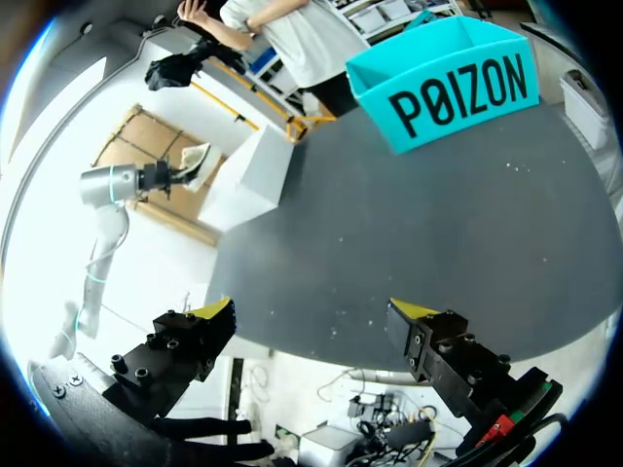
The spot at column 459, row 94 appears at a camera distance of twenty-two centimetres.
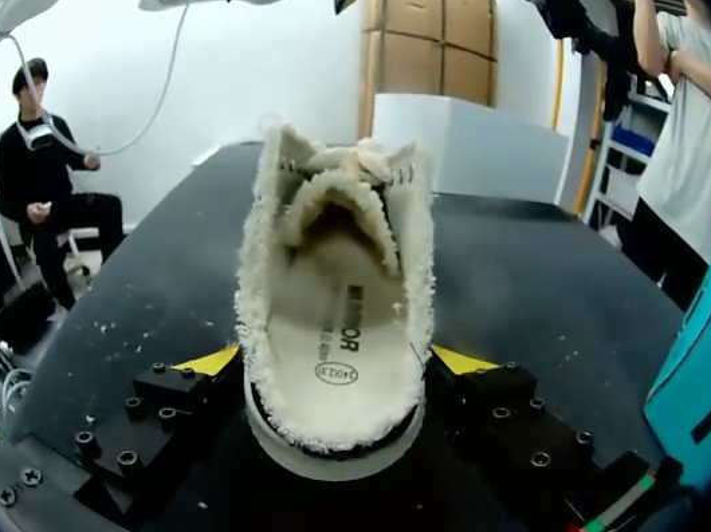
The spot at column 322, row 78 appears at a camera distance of one hundred twenty-six centimetres.
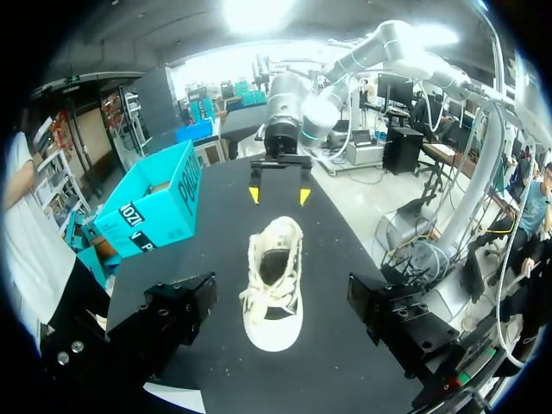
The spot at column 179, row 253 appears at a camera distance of forty centimetres.
